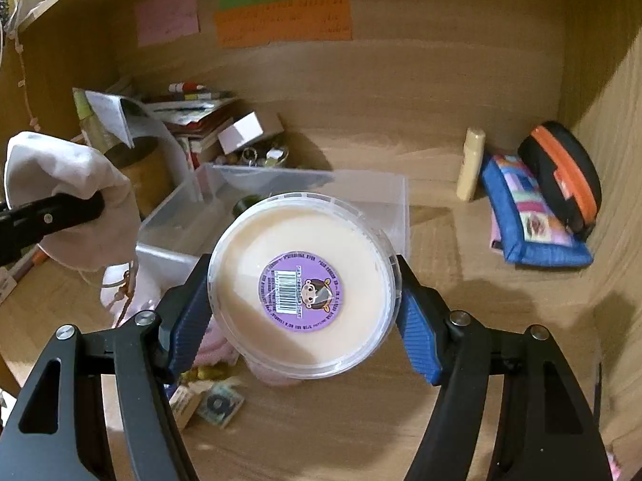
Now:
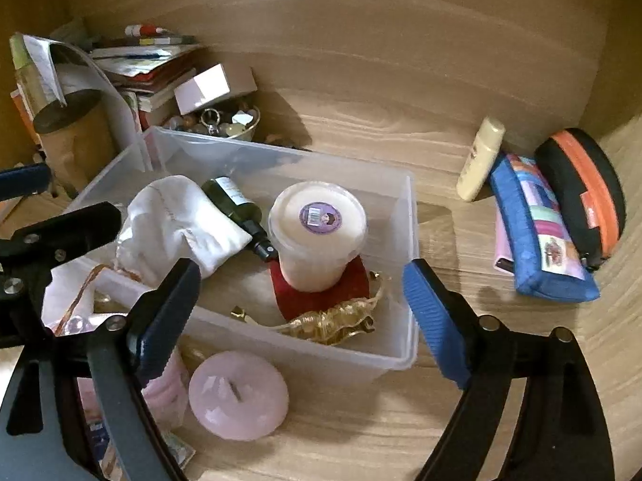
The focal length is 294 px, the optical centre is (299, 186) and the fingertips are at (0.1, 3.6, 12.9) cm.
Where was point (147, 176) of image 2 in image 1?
[199, 205]
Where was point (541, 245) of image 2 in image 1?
[523, 220]
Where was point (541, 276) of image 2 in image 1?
[525, 245]
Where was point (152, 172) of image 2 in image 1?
[203, 202]
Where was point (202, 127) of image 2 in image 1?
[243, 163]
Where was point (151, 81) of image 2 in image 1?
[201, 128]
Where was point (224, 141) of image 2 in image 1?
[262, 171]
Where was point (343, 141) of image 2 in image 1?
[357, 166]
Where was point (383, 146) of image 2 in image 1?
[390, 166]
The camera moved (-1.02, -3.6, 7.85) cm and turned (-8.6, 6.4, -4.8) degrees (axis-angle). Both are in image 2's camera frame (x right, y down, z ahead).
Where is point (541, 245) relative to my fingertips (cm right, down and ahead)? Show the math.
In image 1: (523, 220)
Lens distortion: too large to triangulate
Depth ≈ 18.5 cm
Right of the camera ≈ 20.8 cm
Down from the camera ≈ 5.1 cm
From the fingertips = (right, down, depth) − fingertips = (20.8, 5.1, 18.5) − (0.1, 3.6, 12.9) = (20.7, 1.5, 5.6) cm
Between the fingers? no
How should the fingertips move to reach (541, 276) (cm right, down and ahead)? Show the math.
In image 1: (525, 245)
Lens distortion: too large to triangulate
Depth ≈ 17.2 cm
Right of the camera ≈ 20.0 cm
Down from the camera ≈ 7.5 cm
From the fingertips = (right, down, depth) − fingertips = (20.0, 7.5, 17.2) − (0.1, 3.6, 12.9) = (19.9, 3.9, 4.3) cm
Between the fingers? no
